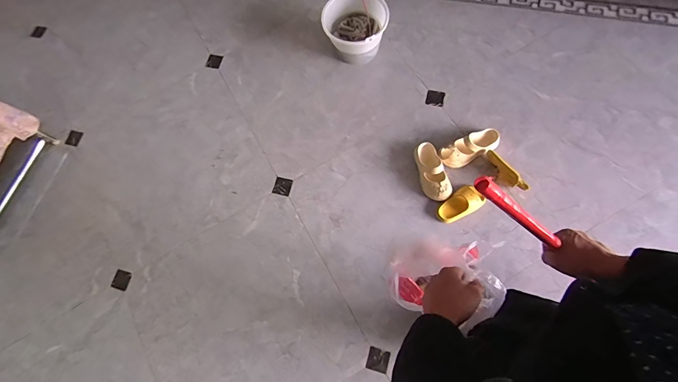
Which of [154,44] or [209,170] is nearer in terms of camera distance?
[209,170]

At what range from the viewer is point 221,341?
1.407m

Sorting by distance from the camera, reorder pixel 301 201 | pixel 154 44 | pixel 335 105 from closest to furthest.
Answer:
1. pixel 301 201
2. pixel 335 105
3. pixel 154 44

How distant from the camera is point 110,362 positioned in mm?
1429

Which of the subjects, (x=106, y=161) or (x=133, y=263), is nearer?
(x=133, y=263)

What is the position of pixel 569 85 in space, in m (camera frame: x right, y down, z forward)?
(1.103, -0.507, 1.631)

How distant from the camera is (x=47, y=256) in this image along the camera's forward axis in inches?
62.68

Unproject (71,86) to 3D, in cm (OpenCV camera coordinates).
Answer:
(-149.3, -58.3, 190.0)

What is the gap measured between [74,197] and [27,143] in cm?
34.5

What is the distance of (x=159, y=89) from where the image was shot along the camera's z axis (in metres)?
1.832

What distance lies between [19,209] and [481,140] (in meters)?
2.226

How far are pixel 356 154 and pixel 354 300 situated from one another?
2.112 feet

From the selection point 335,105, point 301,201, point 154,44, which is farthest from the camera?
point 154,44

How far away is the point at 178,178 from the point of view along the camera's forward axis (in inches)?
64.86

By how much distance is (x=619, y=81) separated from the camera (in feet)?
5.357

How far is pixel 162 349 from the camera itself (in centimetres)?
141.1

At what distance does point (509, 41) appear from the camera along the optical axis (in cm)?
170.9

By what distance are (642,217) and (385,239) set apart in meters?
1.094

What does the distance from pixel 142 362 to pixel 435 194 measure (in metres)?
1.406

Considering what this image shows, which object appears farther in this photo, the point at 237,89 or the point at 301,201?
the point at 237,89

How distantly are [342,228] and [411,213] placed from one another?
30.5 cm

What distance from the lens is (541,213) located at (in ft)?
4.788

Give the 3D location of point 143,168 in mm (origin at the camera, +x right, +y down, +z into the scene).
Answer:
(-970, -111, 1692)
